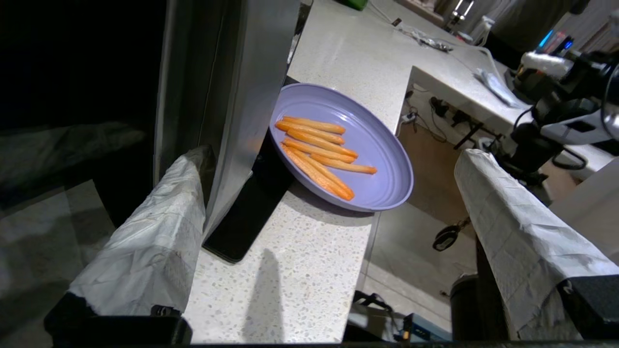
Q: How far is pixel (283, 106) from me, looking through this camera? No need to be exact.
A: About 38 cm.
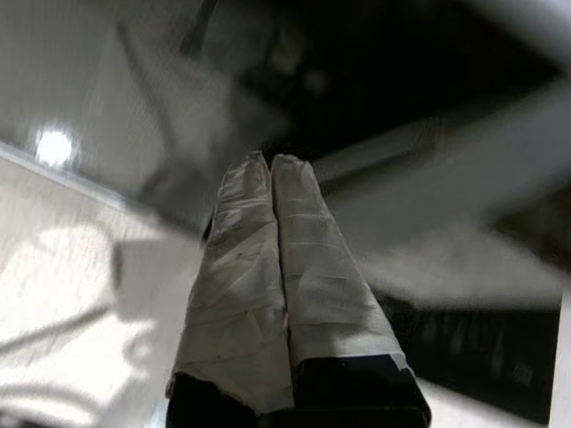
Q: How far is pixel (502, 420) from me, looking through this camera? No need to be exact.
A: About 44 cm.
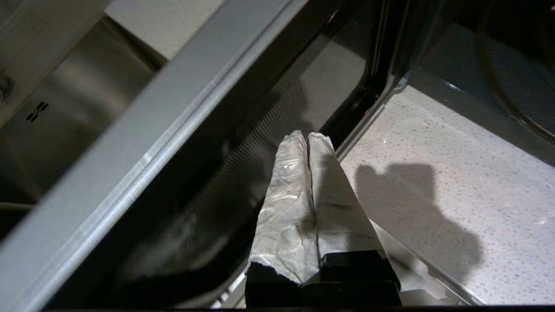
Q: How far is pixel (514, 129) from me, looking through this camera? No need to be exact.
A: About 32 cm.
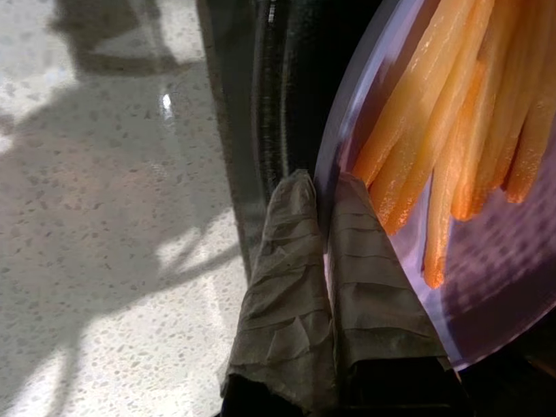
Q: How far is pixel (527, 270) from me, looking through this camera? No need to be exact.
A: About 22 cm.
